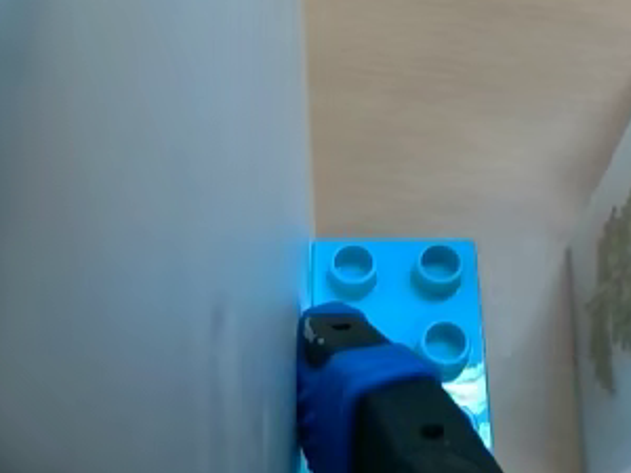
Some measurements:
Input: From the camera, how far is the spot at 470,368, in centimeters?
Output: 14.8 centimetres
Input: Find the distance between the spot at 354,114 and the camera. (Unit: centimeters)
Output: 20.8 centimetres
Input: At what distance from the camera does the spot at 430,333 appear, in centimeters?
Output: 15.2 centimetres
